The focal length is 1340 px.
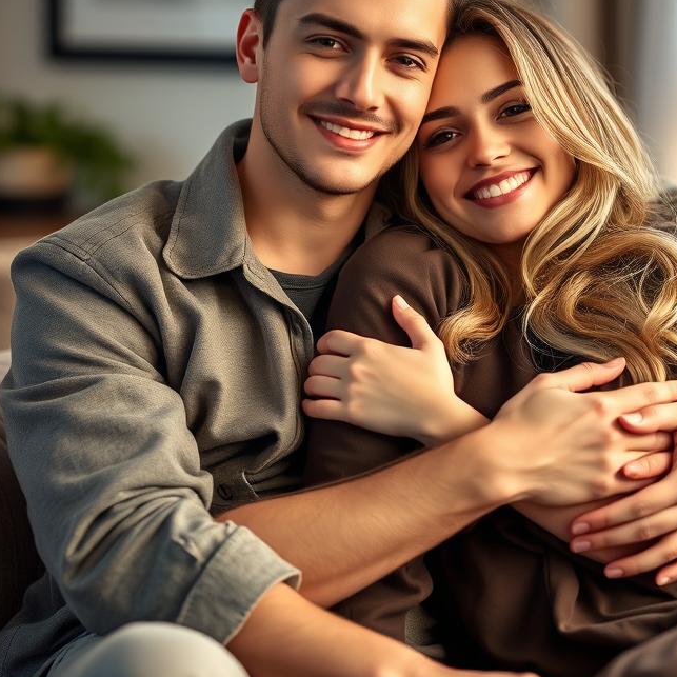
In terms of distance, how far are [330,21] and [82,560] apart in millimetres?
712

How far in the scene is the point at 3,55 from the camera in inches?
194

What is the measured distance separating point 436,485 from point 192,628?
297 millimetres

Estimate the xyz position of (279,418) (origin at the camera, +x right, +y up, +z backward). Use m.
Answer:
(-0.07, -0.09, -1.58)

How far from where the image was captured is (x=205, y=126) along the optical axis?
4384 mm

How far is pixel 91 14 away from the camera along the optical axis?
460 centimetres

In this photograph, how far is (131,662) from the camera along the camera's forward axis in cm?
120

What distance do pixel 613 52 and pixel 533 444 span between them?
232 centimetres

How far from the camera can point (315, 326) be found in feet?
5.60

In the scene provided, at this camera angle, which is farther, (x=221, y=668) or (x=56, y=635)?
(x=56, y=635)

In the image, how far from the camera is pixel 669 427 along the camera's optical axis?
153cm

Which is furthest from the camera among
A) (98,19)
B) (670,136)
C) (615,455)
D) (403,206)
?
(98,19)

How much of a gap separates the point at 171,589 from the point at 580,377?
53cm

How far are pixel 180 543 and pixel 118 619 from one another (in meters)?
0.11

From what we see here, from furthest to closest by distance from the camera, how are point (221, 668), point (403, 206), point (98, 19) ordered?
point (98, 19) → point (403, 206) → point (221, 668)

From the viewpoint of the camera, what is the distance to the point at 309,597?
1.44 m

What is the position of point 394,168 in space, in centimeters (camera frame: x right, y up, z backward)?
(8, 23, -181)

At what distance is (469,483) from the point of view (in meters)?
1.43

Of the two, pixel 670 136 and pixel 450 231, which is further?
pixel 670 136

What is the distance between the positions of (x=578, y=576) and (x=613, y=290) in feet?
1.16

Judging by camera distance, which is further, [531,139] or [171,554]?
[531,139]

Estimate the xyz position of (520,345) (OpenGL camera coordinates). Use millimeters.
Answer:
(219, -9, -1607)

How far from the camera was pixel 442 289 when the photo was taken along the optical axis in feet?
5.32
